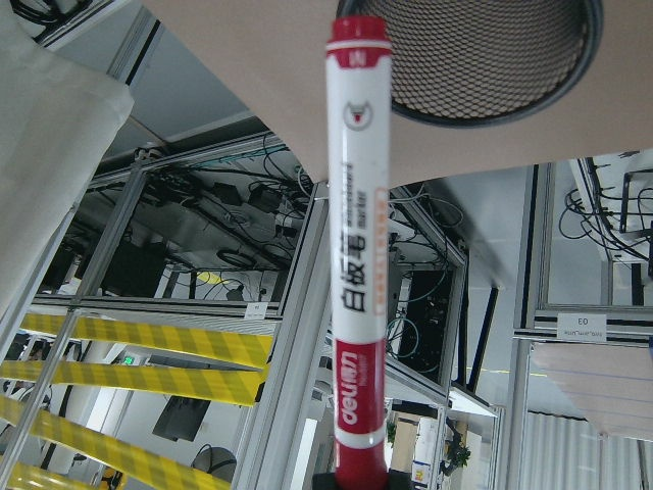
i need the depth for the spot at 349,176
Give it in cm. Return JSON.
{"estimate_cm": 11.0}

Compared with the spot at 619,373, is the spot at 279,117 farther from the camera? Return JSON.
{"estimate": false}

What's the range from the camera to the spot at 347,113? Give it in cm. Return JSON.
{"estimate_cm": 10.6}

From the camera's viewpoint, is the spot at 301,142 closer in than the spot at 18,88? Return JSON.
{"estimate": true}

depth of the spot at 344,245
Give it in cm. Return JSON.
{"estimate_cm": 11.5}

